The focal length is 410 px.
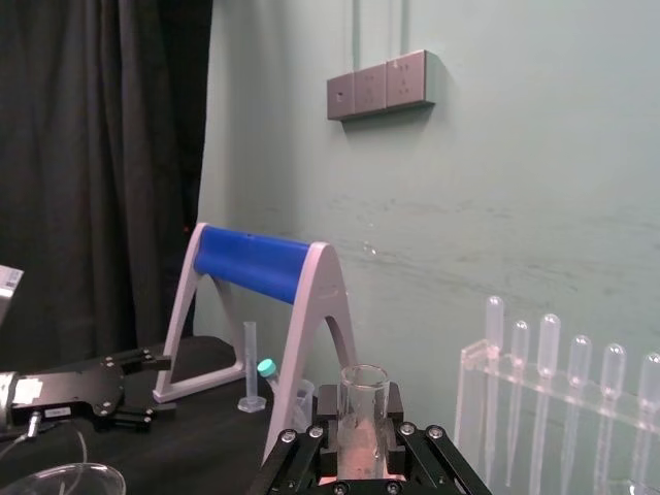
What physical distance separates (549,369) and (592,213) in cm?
33.5

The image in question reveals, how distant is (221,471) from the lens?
0.48 m

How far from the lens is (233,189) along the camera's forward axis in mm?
1328

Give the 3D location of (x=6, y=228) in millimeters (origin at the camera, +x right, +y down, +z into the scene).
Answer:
(-846, -66, 1039)

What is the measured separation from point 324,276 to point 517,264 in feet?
1.25

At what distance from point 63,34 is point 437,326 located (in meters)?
1.17

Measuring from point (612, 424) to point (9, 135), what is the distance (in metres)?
1.33

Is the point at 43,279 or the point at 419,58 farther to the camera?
the point at 43,279

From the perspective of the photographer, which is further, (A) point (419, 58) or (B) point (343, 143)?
(B) point (343, 143)

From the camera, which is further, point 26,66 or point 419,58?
point 26,66

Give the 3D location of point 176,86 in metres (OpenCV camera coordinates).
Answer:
(-0.437, -0.467, 1.121)

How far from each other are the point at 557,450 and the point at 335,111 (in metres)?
0.74

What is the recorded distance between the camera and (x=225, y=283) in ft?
2.19

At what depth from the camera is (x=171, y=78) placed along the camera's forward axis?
1103mm

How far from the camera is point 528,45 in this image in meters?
0.61

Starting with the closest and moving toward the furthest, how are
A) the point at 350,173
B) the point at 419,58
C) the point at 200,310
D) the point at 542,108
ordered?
the point at 542,108
the point at 419,58
the point at 350,173
the point at 200,310

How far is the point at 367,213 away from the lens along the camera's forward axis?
897 mm

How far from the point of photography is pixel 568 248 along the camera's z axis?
60.0 centimetres

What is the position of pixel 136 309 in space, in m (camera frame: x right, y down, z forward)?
(-0.478, 0.135, 0.978)

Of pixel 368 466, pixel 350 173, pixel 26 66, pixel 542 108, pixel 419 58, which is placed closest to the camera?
pixel 368 466

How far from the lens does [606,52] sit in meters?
0.54

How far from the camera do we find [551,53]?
23.28 inches

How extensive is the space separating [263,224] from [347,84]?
512 mm
